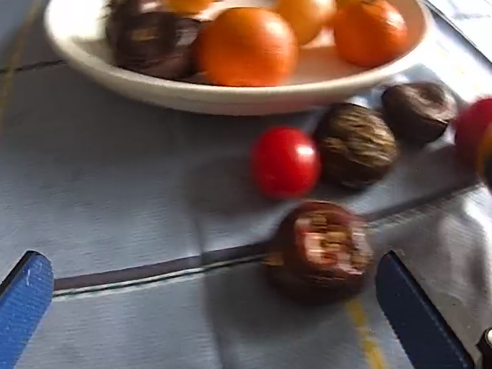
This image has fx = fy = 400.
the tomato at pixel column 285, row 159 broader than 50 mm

No.

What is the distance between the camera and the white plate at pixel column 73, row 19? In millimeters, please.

245 mm.

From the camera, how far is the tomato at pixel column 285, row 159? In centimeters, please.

15.9 cm.

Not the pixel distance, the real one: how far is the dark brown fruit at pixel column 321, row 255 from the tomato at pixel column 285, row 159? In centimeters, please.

4.4 cm.

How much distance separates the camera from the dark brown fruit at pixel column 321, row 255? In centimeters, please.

13.1 cm.

